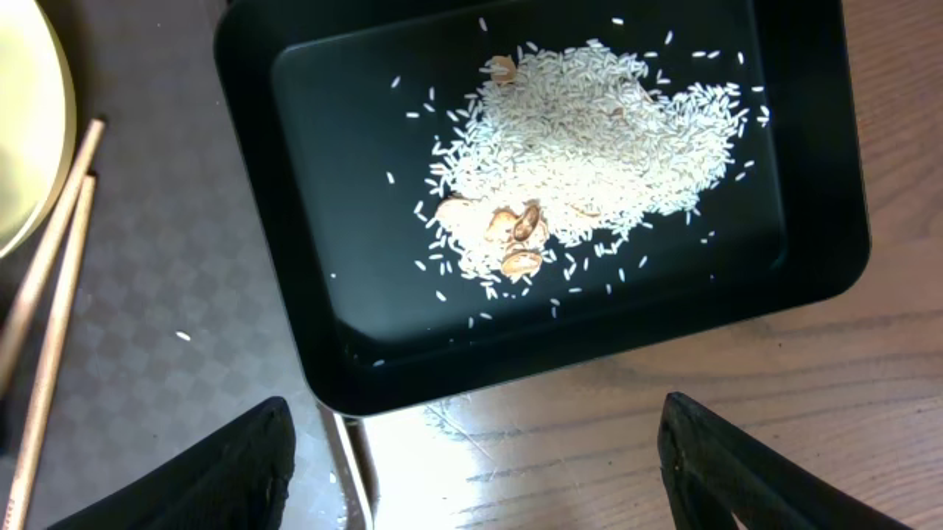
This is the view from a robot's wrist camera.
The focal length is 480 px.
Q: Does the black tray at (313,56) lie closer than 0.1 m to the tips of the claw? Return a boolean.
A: False
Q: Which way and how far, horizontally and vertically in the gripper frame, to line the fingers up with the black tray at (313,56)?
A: Left by 0.076 m and up by 0.066 m
